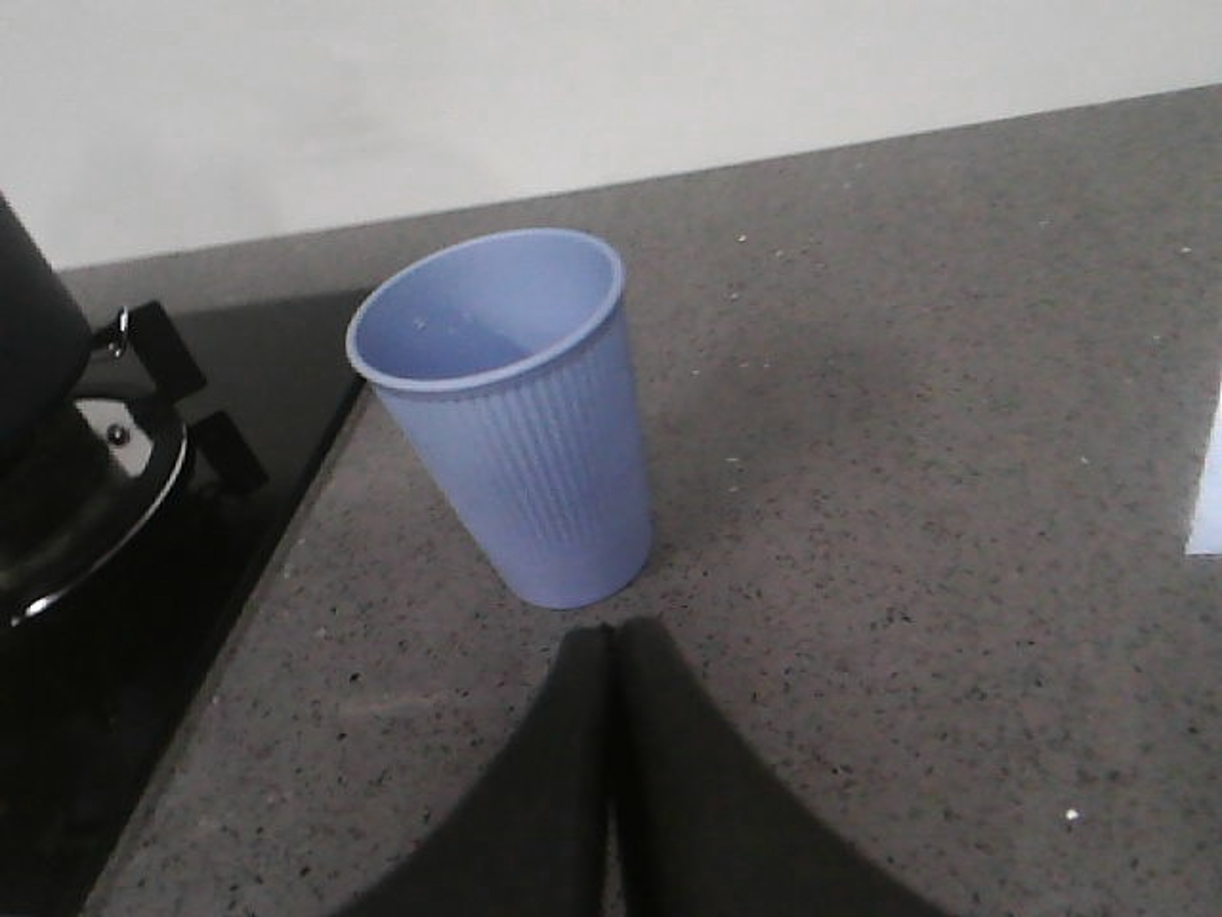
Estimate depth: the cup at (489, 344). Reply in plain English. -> I'd estimate 0.308 m.
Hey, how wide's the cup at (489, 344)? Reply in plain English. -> It's about 0.069 m across.
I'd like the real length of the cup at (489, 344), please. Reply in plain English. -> It measures roughly 0.116 m.
